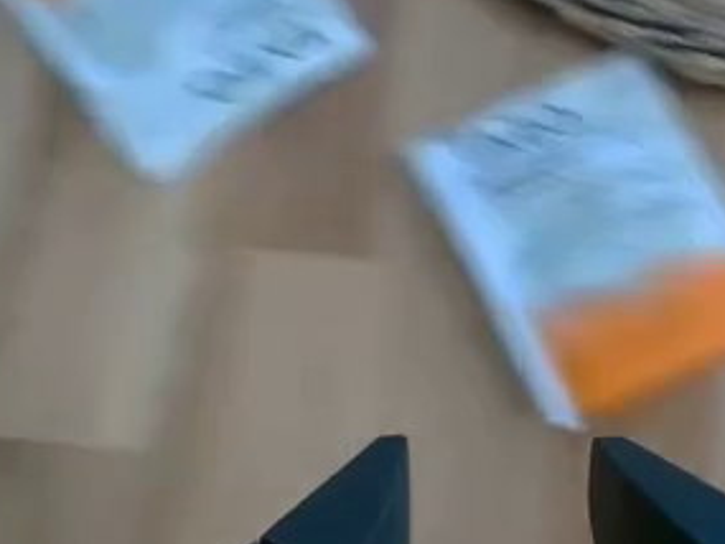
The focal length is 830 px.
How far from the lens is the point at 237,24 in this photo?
218 millimetres

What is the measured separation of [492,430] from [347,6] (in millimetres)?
119

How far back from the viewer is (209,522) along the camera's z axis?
170 millimetres

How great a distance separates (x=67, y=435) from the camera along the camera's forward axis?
17.9 centimetres

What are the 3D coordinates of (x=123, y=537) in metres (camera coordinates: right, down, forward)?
(-0.049, 0.054, 0.170)

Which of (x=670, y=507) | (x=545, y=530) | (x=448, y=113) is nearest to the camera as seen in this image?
(x=670, y=507)

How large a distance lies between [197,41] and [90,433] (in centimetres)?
10.0

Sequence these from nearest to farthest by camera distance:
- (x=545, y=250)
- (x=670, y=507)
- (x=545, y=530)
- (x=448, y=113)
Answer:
(x=670, y=507) < (x=545, y=530) < (x=545, y=250) < (x=448, y=113)

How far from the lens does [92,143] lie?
0.21 m

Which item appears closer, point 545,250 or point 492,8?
point 545,250

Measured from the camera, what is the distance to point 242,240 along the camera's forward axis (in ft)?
0.65

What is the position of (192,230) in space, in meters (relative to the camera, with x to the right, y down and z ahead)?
(-0.039, -0.009, 0.198)

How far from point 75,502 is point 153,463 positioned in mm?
17

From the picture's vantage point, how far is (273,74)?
21.2cm

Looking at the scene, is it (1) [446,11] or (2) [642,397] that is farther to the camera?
(1) [446,11]

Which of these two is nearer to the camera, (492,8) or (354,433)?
(354,433)

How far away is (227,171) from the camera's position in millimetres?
205

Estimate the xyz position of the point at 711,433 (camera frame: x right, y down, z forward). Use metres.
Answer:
(0.077, 0.035, 0.173)

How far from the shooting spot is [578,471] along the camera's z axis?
0.17m

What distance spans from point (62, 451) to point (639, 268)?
133mm

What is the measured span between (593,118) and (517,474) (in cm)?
9.1

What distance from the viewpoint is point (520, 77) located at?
213 millimetres
